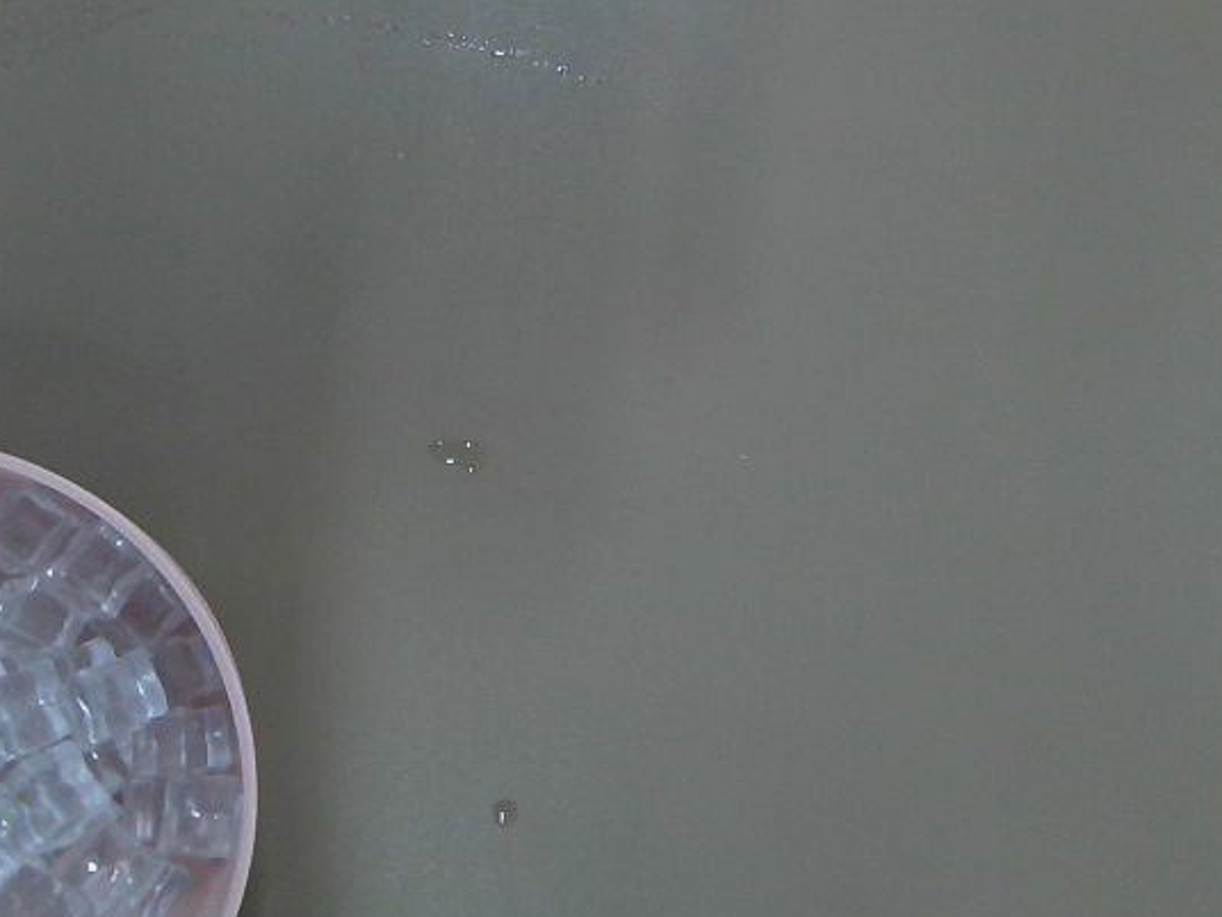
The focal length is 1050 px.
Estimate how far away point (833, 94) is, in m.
0.41
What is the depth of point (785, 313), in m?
0.41
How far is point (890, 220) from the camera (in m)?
0.41
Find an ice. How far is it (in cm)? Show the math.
Position in the image: (119, 692)
Opposite edges: (104, 664), (129, 730)
Apparent size = √((129 − 104)² + (730 − 664)²) = 71 px
Physical size ≈ 2.2 cm
Depth = focal length × physical size ÷ apparent size = 1050 × 2.2 ÷ 71 = 32.5 cm
